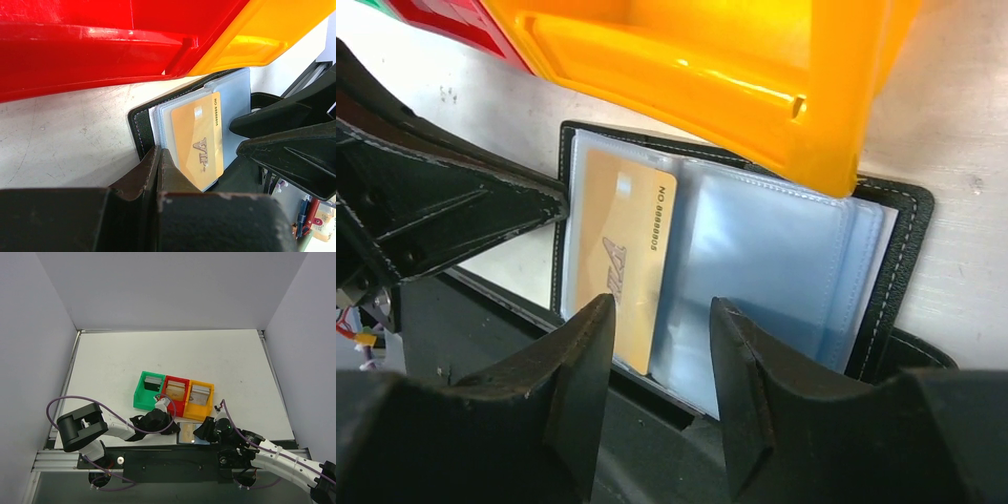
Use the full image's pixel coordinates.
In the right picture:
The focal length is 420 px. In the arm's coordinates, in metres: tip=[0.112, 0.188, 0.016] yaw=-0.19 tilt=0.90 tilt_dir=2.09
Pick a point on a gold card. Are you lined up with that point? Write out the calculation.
Gold card: pixel (625, 252)
Going straight down, the gripper lands at: (689, 290)
Gap right in the image ~ -0.032 m
Gap up in the image ~ 0.011 m
Image right, in the arm's axes = (cos(yaw), sin(yaw)) = (cos(-0.19), sin(-0.19)) = (0.982, -0.189)
Image up, in the arm's axes = (-sin(yaw), cos(yaw)) = (0.189, 0.982)
Move = gap right * image right + gap up * image up = -0.032 * (0.982, -0.189) + 0.011 * (0.189, 0.982) = (-0.029, 0.017) m
Goal = tip + move = (0.112, 0.188) + (-0.029, 0.017) = (0.083, 0.205) m
Distance to move = sqrt((-0.029)**2 + 0.017**2) = 0.034 m
Lined up (within 0.02 m)? 0.034 >= 0.02, so no
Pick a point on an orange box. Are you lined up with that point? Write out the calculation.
Orange box: pixel (683, 63)
Going straight down, the gripper lands at: (689, 290)
Gap right in the image ~ 0.026 m
Gap up in the image ~ 0.073 m
Image right, in the arm's axes = (cos(yaw), sin(yaw)) = (cos(-0.19), sin(-0.19)) = (0.982, -0.189)
Image up, in the arm's axes = (-sin(yaw), cos(yaw)) = (0.189, 0.982)
Move = gap right * image right + gap up * image up = 0.026 * (0.982, -0.189) + 0.073 * (0.189, 0.982) = (0.039, 0.067) m
Goal = tip + move = (0.112, 0.188) + (0.039, 0.067) = (0.151, 0.255) m
Distance to move = sqrt(0.039**2 + 0.067**2) = 0.078 m
Lined up (within 0.02 m)? 0.078 >= 0.02, so no
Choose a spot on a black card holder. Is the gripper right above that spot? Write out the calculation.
Black card holder: pixel (903, 262)
Going straight down, the gripper lands at: (689, 290)
Gap right in the image ~ 0.072 m
Gap up in the image ~ 0.023 m
Image right, in the arm's axes = (cos(yaw), sin(yaw)) = (cos(-0.19), sin(-0.19)) = (0.982, -0.189)
Image up, in the arm's axes = (-sin(yaw), cos(yaw)) = (0.189, 0.982)
Move = gap right * image right + gap up * image up = 0.072 * (0.982, -0.189) + 0.023 * (0.189, 0.982) = (0.075, 0.009) m
Goal = tip + move = (0.112, 0.188) + (0.075, 0.009) = (0.187, 0.197) m
Distance to move = sqrt(0.075**2 + 0.009**2) = 0.076 m
Lined up (within 0.02 m)? 0.076 >= 0.02, so no
